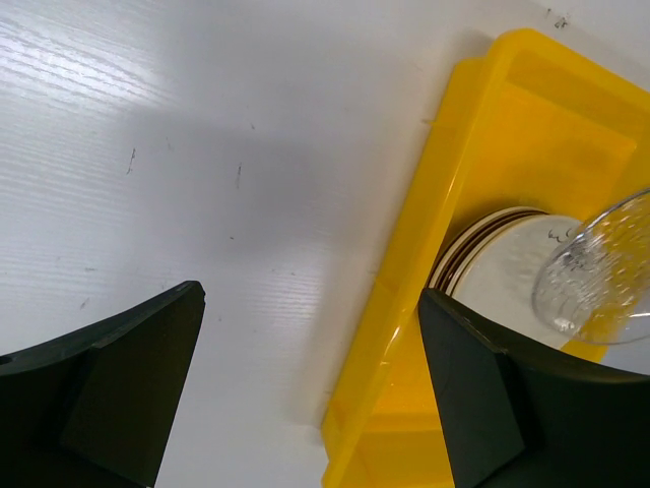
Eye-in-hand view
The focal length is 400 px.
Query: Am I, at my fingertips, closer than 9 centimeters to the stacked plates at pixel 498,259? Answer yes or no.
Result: No.
